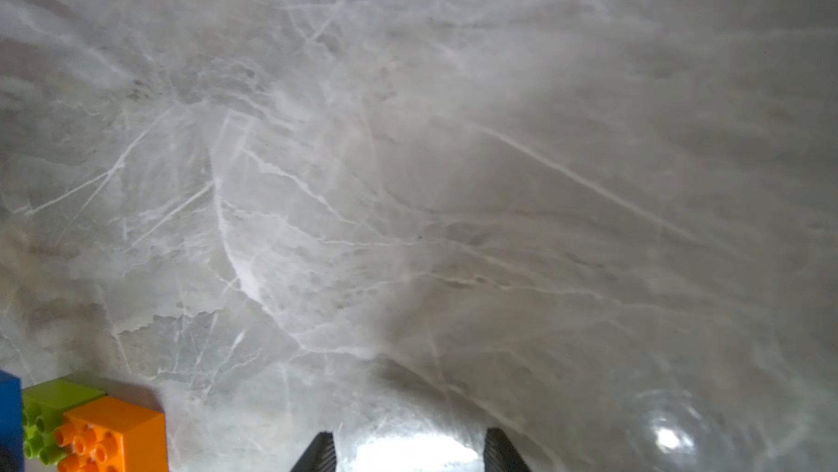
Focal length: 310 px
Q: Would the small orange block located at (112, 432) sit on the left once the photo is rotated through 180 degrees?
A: no
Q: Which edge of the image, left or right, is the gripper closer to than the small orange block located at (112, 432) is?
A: right
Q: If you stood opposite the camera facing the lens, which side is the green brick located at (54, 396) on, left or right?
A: right
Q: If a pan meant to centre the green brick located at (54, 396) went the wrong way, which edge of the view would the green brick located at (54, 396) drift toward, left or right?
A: left
